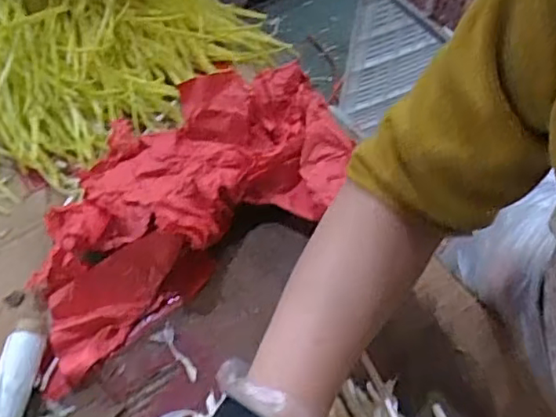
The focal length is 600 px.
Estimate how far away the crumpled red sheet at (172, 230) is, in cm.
50.3
